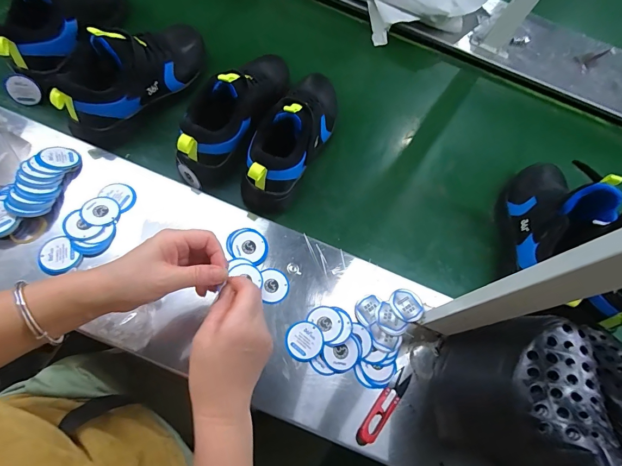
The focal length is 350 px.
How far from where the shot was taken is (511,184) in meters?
0.66

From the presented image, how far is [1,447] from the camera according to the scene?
22.7cm

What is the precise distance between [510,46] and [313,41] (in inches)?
17.55

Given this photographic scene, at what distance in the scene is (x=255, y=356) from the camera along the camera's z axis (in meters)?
0.31

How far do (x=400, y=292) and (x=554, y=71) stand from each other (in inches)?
26.87

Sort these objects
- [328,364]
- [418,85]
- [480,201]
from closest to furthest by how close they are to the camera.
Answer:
[328,364] → [480,201] → [418,85]

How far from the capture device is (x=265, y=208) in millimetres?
557

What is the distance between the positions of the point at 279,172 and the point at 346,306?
0.21 metres

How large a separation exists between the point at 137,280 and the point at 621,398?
47.6 cm

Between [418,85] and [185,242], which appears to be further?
[418,85]

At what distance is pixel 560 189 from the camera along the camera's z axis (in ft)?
1.93

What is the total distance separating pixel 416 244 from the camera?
1.968ft

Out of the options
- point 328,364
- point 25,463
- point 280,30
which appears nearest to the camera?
point 25,463

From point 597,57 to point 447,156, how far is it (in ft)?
1.64

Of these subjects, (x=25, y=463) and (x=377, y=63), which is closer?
(x=25, y=463)

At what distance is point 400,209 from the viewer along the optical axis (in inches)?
24.59

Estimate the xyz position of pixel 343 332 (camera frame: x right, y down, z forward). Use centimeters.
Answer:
(4.2, 13.1, 45.9)

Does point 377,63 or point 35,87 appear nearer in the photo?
point 35,87

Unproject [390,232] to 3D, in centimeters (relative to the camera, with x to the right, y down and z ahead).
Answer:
(13.3, -0.1, 59.8)

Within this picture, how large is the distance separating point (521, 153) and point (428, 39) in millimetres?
326

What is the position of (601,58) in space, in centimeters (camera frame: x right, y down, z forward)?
(67.5, -40.7, 85.1)

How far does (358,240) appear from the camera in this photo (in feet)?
1.87

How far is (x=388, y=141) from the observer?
68.0 centimetres
